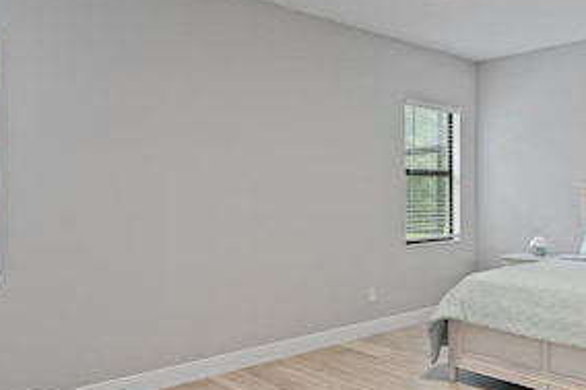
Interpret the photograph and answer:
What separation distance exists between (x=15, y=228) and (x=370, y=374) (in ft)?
7.49

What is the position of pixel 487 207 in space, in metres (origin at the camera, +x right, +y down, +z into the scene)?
(1.98, 0.13, 6.28)

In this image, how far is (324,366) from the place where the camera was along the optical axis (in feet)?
15.1

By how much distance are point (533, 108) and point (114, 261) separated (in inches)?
152

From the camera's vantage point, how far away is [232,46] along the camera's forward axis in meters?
4.68

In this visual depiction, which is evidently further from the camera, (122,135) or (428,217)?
(428,217)

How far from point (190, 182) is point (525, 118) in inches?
128

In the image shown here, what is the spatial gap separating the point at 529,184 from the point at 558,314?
2644mm

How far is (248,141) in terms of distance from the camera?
4769mm

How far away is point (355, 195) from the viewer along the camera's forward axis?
5386 mm

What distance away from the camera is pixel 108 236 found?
4.22 meters

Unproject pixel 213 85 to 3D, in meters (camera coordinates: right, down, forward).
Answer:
(-0.50, -0.75, 4.60)

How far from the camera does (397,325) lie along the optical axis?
5640 millimetres

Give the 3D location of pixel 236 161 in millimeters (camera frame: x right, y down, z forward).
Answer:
(-360, -235, 4715)

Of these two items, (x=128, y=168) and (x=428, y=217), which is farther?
(x=428, y=217)

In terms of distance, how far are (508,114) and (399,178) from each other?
1.38m

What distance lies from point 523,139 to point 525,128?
10 cm

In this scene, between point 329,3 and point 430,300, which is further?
point 430,300

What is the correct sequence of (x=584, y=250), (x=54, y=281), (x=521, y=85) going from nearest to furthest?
(x=54, y=281), (x=584, y=250), (x=521, y=85)

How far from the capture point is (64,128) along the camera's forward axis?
407 centimetres

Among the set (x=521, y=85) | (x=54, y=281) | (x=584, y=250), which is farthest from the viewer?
(x=521, y=85)

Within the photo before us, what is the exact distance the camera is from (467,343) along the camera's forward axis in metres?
4.03

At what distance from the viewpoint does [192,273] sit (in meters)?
4.53
